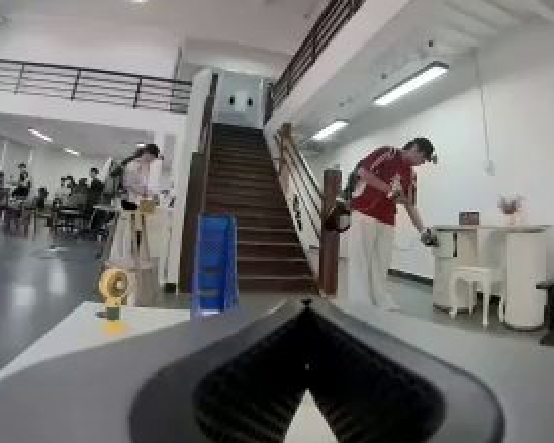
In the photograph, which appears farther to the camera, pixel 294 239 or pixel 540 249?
pixel 294 239

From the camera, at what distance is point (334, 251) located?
3161mm

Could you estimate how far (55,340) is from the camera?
0.642 m

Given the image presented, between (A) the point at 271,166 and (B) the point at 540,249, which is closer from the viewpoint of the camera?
(B) the point at 540,249

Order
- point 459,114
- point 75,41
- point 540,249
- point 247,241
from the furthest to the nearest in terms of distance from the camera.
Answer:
1. point 75,41
2. point 247,241
3. point 459,114
4. point 540,249

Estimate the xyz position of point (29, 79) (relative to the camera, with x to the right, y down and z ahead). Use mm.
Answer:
(-5934, -2942, 5638)

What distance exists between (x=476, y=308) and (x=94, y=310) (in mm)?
2838

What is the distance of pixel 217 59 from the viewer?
7.442m

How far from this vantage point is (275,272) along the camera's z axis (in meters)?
3.349

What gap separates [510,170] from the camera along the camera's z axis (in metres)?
2.326

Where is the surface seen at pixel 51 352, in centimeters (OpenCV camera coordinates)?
(-47.4, 29.9, 58.0)

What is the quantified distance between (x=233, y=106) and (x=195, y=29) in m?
2.474

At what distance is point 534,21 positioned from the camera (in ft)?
5.848

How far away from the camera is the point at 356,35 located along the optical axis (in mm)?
2540

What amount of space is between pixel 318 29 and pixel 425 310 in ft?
13.491

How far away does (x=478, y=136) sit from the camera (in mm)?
2661

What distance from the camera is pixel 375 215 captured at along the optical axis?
231.5 cm

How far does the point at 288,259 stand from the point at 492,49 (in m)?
3.193

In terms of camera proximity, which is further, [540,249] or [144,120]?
[144,120]

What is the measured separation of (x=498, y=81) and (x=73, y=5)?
8950 mm

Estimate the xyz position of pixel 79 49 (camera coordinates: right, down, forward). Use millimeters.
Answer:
(-4891, -3844, 5939)

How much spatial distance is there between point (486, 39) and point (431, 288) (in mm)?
2820

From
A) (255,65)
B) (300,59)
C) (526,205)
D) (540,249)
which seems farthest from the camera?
(255,65)
